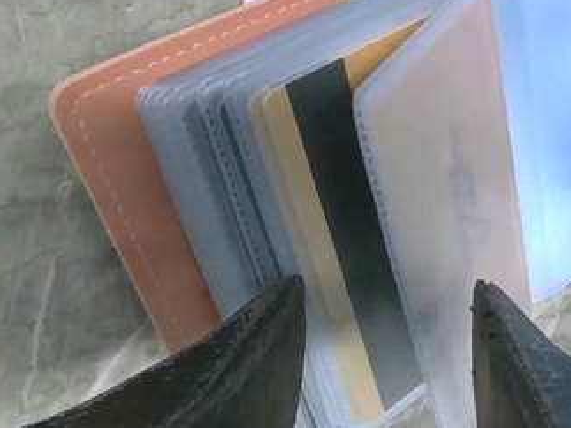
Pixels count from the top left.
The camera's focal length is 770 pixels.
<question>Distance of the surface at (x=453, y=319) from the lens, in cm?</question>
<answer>16.6</answer>
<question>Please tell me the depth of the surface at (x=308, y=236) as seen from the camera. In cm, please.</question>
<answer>14.3</answer>
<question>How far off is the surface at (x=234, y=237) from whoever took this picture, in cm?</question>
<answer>14.5</answer>
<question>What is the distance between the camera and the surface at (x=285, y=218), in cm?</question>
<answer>14.0</answer>
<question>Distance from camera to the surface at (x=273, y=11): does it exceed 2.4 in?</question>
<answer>yes</answer>
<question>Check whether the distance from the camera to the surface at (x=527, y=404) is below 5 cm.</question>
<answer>no</answer>
